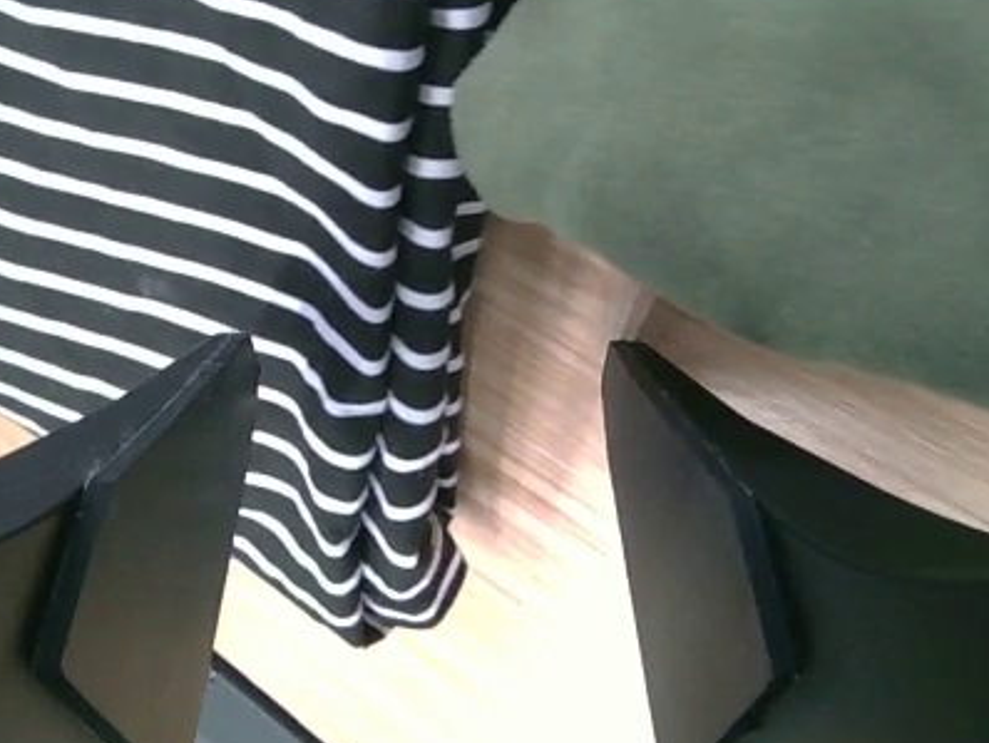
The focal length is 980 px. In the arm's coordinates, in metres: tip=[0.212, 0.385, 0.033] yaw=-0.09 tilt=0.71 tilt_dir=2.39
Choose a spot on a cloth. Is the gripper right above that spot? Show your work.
Cloth: at (861, 60)
Spot straight below the gripper: (422, 357)
Offset right in the image ≈ 0.055 m
Offset up in the image ≈ 0.058 m
Image right, in the arm's axes = (cos(yaw), sin(yaw)) = (cos(-0.09), sin(-0.09)) = (0.996, -0.090)
Image up, in the arm's axes = (-sin(yaw), cos(yaw)) = (0.090, 0.996)
Move = offset right × image right + offset up × image up = 0.055 × (0.996, -0.090) + 0.058 × (0.090, 0.996) = (0.060, 0.053) m
Target = tip + move = (0.212, 0.385) + (0.060, 0.053) = (0.272, 0.438) m
Distance to move = √(0.060² + 0.053²) = 0.080 m
Lined up (within 0.02 m)? 0.080 ≥ 0.02, so no
